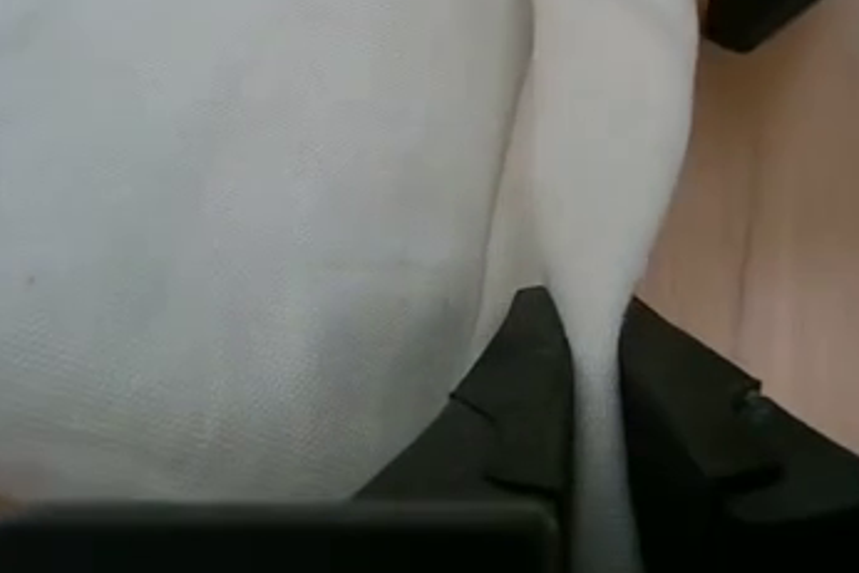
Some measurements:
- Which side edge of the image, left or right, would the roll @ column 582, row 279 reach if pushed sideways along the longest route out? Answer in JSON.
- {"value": "left"}
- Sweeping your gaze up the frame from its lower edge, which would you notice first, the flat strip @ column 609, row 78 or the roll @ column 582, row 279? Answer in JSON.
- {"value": "the roll"}
